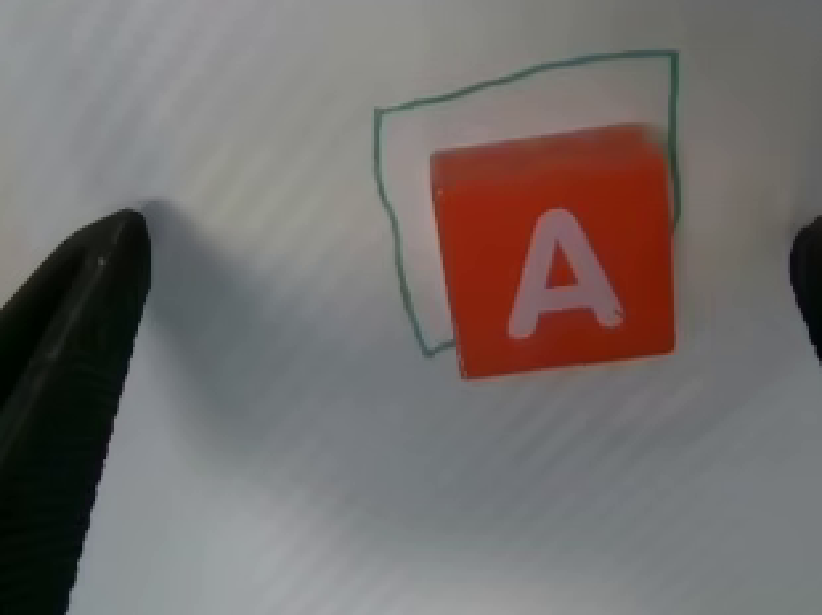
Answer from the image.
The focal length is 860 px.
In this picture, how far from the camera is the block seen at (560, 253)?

Roughly 11.1 centimeters from the viewpoint.

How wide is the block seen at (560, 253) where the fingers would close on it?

Approximately 2.9 centimeters.

